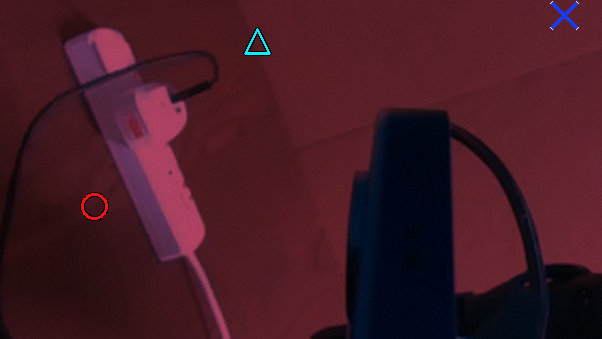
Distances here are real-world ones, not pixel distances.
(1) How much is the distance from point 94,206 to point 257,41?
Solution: roughly 48.5 cm
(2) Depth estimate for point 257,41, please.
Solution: roughly 99.7 cm
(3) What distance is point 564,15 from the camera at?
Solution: roughly 86.2 cm
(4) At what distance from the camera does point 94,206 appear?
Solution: roughly 57.3 cm
